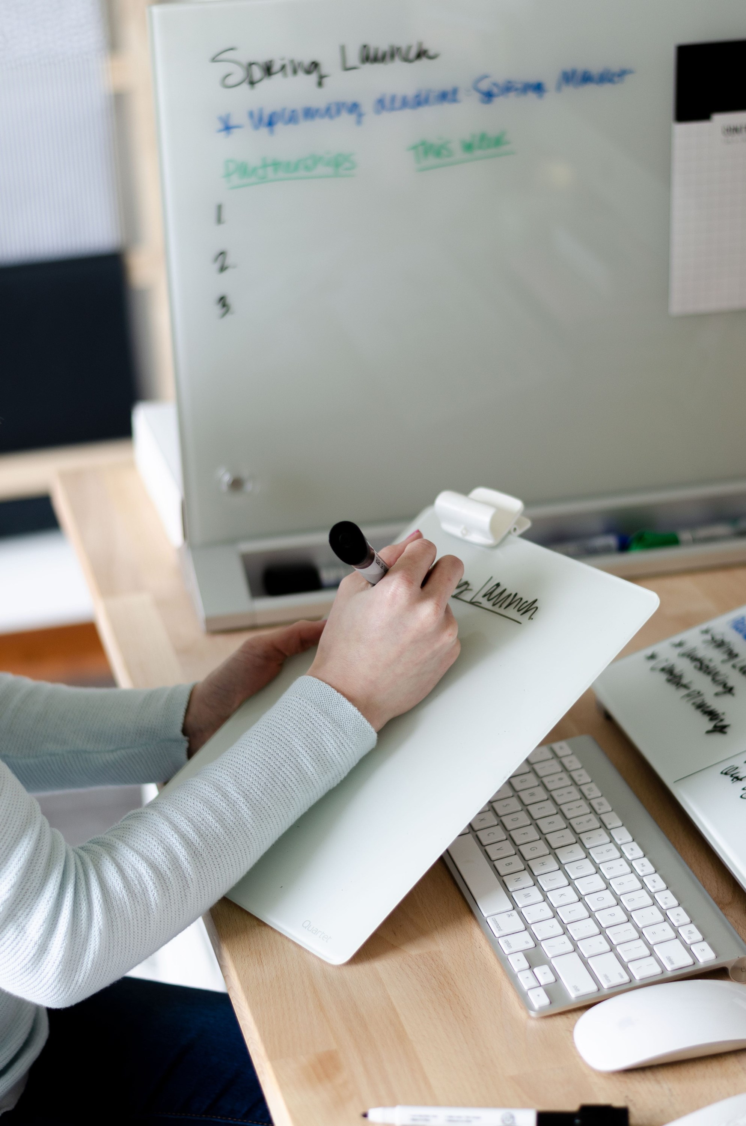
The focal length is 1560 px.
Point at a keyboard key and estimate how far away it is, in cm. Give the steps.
Position in the image: (479, 875)
Edges: (457, 837), (501, 911)
Size in pixels = sqrt((501 - 457)^2 + (911 - 837)^2) = 86 px
Physical size ≈ 5.9 cm
Distance = focal length * physical size / size in pixels = 1560 * 5.9 / 86 = 107.0 cm
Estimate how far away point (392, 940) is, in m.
1.04
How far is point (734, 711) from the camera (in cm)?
114.8
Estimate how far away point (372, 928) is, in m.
1.01
